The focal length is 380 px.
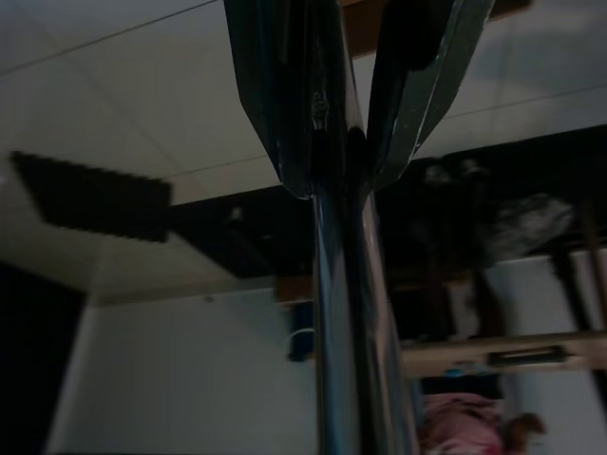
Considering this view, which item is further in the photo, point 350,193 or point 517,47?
point 517,47

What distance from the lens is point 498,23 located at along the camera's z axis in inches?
34.69

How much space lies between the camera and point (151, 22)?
2.898ft

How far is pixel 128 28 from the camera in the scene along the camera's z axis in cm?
89.6

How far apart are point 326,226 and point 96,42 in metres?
1.079

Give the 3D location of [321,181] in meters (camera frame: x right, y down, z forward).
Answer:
(0.004, -0.011, 0.089)

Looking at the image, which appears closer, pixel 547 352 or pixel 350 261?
pixel 350 261

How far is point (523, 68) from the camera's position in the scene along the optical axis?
3.231ft

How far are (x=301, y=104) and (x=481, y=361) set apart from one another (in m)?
1.231

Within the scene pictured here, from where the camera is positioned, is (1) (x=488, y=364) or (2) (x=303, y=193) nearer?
(2) (x=303, y=193)

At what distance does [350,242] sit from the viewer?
8.1 cm

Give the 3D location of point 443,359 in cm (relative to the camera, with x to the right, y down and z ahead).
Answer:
(39.9, 37.6, 107.1)

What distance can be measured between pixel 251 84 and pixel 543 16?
1082 millimetres

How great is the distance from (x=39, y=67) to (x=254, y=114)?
119.4 centimetres

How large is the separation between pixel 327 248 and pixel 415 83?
0.037m

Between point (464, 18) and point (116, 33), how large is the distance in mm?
1061

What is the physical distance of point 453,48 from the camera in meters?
0.062

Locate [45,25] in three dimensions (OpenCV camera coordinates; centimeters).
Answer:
(-60.3, -47.2, 88.8)

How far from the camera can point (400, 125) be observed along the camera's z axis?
74 mm

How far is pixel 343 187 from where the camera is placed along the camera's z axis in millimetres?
87

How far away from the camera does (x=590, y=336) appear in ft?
2.914
